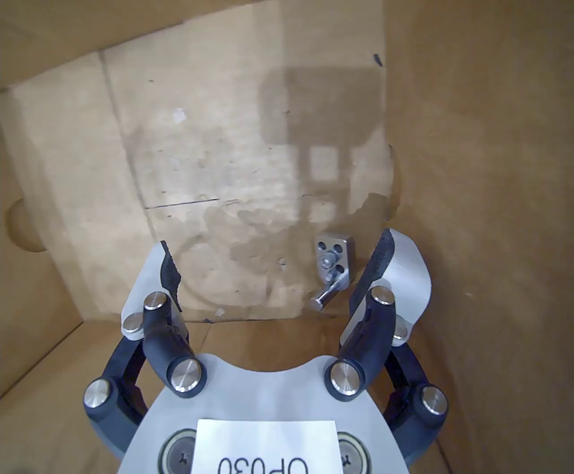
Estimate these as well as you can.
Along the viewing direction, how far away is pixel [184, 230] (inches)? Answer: 6.8 inches.
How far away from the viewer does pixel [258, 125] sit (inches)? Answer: 5.5 inches.
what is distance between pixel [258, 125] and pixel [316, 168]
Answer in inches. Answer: 1.9 inches.
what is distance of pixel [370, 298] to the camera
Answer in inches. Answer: 3.0 inches.
